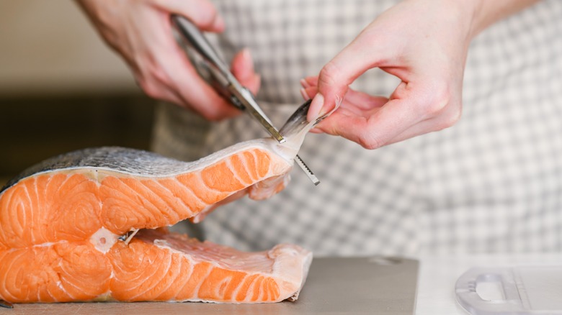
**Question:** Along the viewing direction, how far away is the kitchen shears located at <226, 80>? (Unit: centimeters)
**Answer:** 77.9 centimeters from the camera.

